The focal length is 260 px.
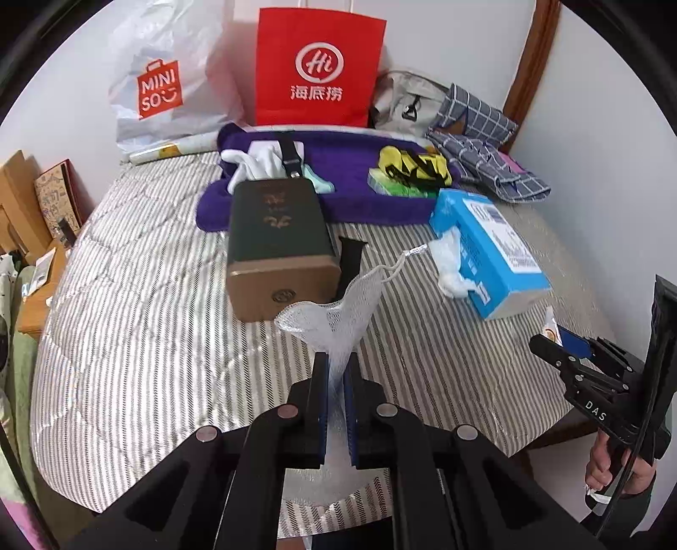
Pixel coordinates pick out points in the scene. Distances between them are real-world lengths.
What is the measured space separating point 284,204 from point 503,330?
261 mm

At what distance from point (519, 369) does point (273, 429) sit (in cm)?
27.0

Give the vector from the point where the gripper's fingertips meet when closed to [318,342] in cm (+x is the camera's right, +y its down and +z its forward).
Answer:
(-0.8, -1.1, -0.1)

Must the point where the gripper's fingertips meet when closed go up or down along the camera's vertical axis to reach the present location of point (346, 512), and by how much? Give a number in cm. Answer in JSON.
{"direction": "down", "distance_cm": 11.9}

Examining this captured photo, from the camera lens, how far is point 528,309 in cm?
25.3

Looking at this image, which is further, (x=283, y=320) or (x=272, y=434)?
(x=283, y=320)

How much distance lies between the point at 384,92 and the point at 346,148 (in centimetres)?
19.9

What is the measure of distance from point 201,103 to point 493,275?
0.488 metres

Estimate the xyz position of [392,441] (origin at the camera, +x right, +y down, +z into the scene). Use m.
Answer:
(0.016, 0.041, 0.063)

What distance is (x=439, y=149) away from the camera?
1.401ft

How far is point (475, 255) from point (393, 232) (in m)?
0.104

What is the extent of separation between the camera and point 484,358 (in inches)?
8.76

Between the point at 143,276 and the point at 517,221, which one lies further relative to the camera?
the point at 517,221

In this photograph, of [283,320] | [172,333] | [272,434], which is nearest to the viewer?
[272,434]

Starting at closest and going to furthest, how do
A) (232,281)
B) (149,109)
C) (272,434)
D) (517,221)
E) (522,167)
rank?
(272,434), (232,281), (149,109), (517,221), (522,167)

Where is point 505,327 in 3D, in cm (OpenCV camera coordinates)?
(19.6, 3.8, 24.9)

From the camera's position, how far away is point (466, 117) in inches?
16.22

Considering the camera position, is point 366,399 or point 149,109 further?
point 149,109

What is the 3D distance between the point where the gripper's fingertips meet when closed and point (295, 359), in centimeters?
7.6

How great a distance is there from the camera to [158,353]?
17.9 cm

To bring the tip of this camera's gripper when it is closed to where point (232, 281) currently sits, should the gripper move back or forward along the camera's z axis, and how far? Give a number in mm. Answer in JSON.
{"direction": "forward", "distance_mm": 33}

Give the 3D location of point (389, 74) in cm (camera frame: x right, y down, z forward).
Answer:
(11.4, -45.0, 38.3)

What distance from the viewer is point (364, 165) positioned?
38.5cm

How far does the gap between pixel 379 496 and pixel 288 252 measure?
7.43 inches

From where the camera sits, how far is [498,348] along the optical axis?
0.232 m

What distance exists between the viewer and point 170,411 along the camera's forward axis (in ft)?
0.509

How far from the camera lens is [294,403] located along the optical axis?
7.8 cm
